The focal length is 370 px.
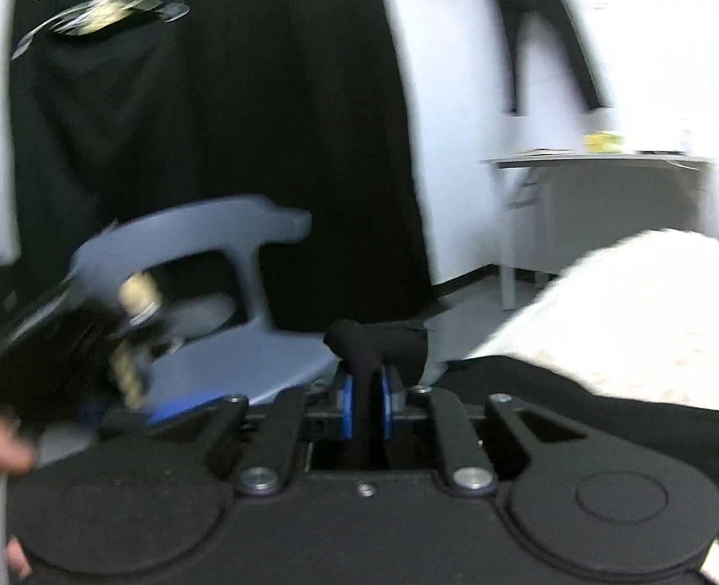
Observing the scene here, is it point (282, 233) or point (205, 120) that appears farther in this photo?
point (205, 120)

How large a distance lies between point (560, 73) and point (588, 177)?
0.511 meters

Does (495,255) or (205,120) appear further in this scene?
(495,255)

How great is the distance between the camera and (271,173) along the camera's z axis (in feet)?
4.290

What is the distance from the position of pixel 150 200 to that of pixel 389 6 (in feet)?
4.516

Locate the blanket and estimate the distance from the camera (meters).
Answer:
(654, 298), 0.424 meters

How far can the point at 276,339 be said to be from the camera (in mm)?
710

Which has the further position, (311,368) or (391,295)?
(391,295)

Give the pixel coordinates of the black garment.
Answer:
(384, 345)

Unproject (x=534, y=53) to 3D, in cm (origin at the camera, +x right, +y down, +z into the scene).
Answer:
(84.1, -115.9, 134.4)

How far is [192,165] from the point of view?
0.875 metres

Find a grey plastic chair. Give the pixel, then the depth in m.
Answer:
[242,352], 0.684 m

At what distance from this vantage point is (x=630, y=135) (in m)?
1.124

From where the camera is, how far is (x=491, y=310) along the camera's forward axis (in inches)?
66.03

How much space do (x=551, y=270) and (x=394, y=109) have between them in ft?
3.739

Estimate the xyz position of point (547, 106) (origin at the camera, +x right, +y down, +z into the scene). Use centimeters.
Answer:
(89.6, -89.0, 141.7)

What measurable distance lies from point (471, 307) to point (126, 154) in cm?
158.6

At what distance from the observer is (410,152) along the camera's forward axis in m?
1.540

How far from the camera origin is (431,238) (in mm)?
1860

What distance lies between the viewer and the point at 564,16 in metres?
1.038
